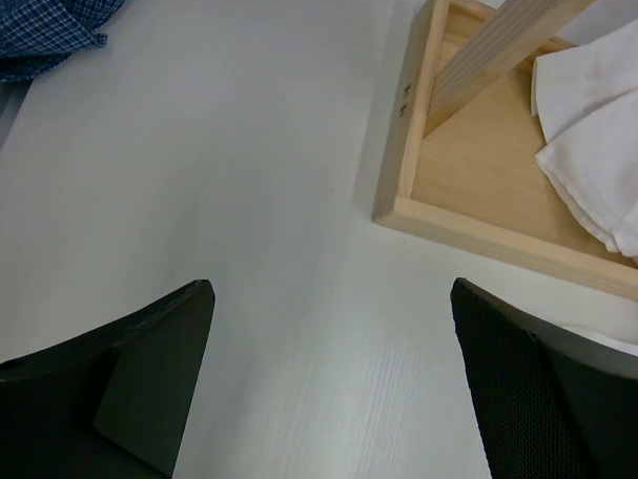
Which one's nearer, point (505,279) or point (209,376)?
That would be point (209,376).
what is distance of point (273,118) to the camera
(Unit: meters)
I'd estimate 0.383 m.
By what amount is point (491,105) deeper than point (123,167), in meters?
It's 0.093 m farther away.
I'm wondering how far point (123,167) is from point (505,279). (Unit: meters)
Around 0.374 m, point to point.
is point (306,256) further away than 0.7 m from cam
Write 1 for yes and 0 for no.
0
Give the depth of point (68,200) relative to the camera. (Unit: meters)
I'd estimate 0.332 m.
Kindly provide the distance between point (209,376) and point (68,200). (Unit: meters)
Roughly 0.183 m.
